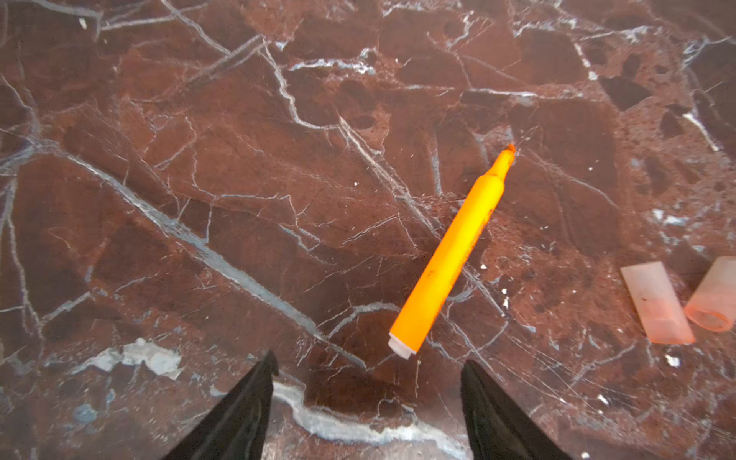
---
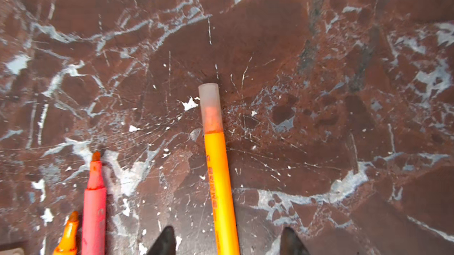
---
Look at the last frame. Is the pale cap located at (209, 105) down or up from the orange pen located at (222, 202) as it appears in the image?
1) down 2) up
2) up

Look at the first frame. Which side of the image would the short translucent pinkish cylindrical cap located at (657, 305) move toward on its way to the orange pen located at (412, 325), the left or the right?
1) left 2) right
1) left

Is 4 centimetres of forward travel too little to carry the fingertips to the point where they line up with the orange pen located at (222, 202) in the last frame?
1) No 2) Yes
2) Yes

